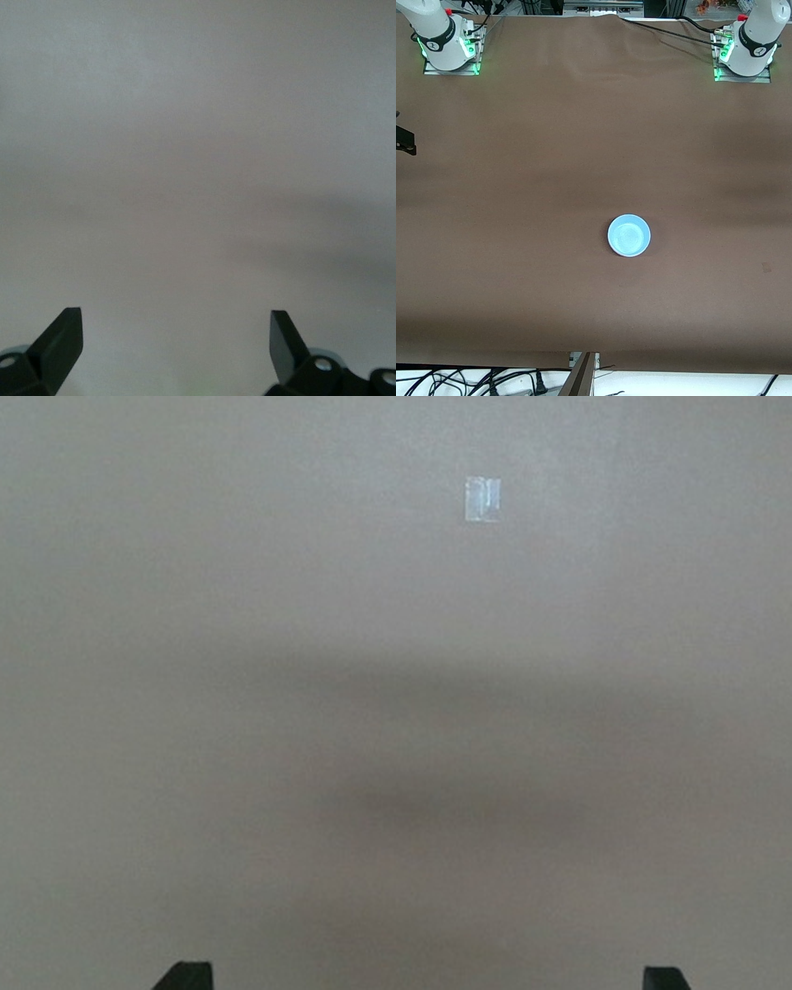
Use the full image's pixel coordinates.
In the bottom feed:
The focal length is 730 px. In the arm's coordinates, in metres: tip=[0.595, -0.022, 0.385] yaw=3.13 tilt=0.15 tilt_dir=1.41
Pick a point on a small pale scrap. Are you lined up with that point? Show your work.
Small pale scrap: pixel (482, 500)
Where the gripper would land: (474, 664)
Gap right in the picture ≈ 0.010 m
Gap up in the picture ≈ 0.117 m
Picture right, in the arm's axes = (cos(yaw), sin(yaw)) = (cos(3.13), sin(3.13)) = (-1.000, 0.012)
Picture up, in the arm's axes = (-sin(yaw), cos(yaw)) = (-0.012, -1.000)
Move = gap right · picture right + gap up · picture up = 0.010 · (-1.000, 0.012) + 0.117 · (-0.012, -1.000) = (-0.011, -0.117) m
Goal = tip + move = (0.595, -0.022) + (-0.011, -0.117) = (0.584, -0.139) m
Length of the move = √((-0.011)² + (-0.117)²) = 0.118 m
Lined up (within 0.02 m)? 0.118 ≥ 0.02, so no
